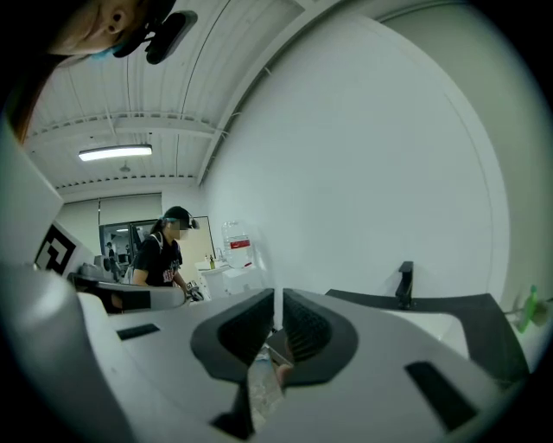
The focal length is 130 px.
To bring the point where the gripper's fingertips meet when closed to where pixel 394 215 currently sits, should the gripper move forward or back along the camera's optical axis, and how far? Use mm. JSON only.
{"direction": "forward", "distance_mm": 321}

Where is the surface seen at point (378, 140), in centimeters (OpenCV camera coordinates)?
(44.1, -35.7, 42.6)

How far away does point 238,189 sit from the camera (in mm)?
1465

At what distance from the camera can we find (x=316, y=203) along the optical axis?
0.716m

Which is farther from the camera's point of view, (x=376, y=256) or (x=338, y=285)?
(x=338, y=285)

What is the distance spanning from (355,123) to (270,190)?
0.723 metres

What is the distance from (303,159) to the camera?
748 millimetres

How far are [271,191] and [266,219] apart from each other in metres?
0.237

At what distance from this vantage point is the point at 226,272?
1.097m

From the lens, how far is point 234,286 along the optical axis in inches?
38.43

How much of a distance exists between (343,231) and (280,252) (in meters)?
0.527

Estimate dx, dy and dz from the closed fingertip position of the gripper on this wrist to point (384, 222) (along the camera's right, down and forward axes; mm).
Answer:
(461, -53, 353)

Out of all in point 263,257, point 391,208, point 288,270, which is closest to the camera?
point 391,208

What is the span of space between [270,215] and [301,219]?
1.029 ft

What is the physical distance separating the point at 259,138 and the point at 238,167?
18.68 inches

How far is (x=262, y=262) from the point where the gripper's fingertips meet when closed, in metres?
1.170

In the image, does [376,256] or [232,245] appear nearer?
[376,256]

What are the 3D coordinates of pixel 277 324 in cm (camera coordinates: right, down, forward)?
(0.3, 103.1, 113.2)

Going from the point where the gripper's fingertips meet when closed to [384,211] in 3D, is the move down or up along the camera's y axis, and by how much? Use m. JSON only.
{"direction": "up", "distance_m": 0.100}

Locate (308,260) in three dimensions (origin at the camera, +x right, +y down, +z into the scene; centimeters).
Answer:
(19.3, 24.2, 79.7)

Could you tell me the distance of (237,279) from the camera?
1001 millimetres

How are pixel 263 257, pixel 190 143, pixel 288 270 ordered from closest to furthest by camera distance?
pixel 288 270
pixel 263 257
pixel 190 143

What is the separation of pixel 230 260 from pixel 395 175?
1256 millimetres

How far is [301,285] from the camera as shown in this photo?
852 mm

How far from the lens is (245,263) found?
1.119 m

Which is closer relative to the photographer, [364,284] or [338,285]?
[364,284]

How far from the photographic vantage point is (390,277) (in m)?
0.444
